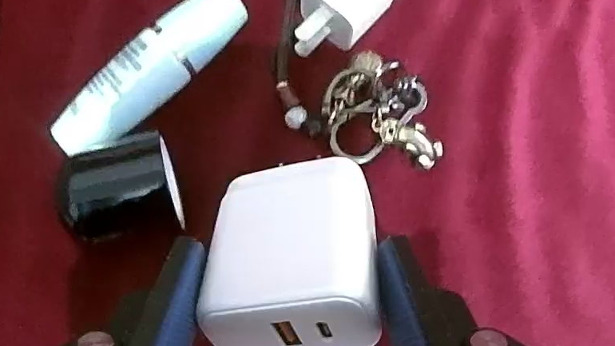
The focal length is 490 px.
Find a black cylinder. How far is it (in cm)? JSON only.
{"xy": [119, 196], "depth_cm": 15.0}
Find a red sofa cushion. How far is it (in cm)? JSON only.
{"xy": [581, 45], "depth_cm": 21.7}
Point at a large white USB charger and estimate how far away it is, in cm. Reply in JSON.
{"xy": [288, 269], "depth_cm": 10.3}
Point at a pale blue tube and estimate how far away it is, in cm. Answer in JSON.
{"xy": [153, 69], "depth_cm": 17.4}
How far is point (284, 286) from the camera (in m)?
0.099
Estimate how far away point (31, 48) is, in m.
0.196
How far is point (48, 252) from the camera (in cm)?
17.1
